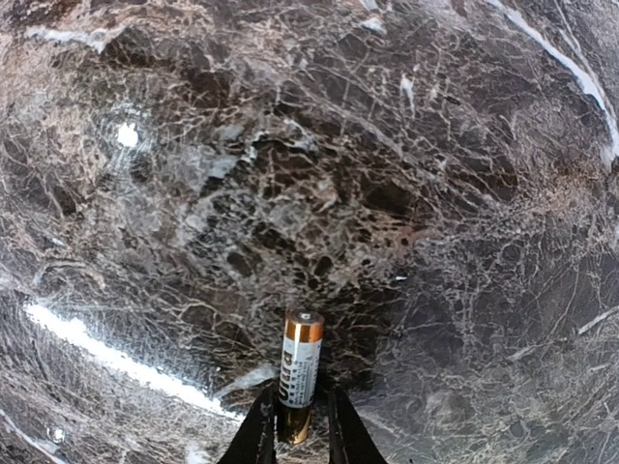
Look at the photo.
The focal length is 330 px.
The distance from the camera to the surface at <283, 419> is 9 cm.
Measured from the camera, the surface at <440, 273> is 9 cm away.
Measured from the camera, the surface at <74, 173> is 8 cm away.
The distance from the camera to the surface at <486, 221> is 9 cm.
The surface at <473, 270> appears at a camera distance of 9 cm.
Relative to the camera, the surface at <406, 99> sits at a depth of 9 cm.
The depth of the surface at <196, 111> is 8 cm.
